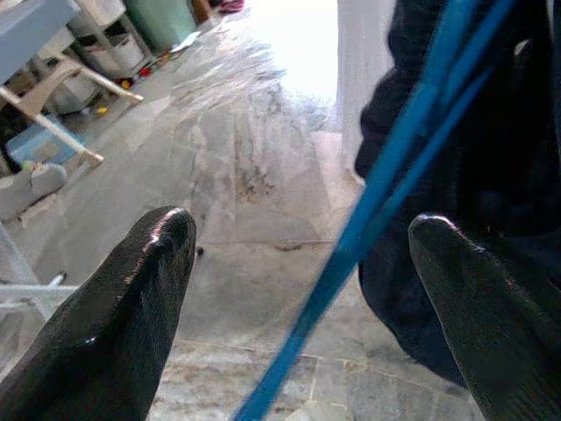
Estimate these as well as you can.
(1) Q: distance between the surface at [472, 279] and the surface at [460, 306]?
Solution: 8 millimeters
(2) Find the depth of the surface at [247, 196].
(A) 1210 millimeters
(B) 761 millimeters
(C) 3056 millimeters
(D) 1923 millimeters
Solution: (A)
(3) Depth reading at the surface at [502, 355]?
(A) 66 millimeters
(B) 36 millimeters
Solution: (A)
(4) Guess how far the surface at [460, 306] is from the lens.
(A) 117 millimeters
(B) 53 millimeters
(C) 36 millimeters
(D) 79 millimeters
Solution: (D)
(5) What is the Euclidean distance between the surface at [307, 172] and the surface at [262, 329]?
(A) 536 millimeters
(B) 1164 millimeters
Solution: (A)
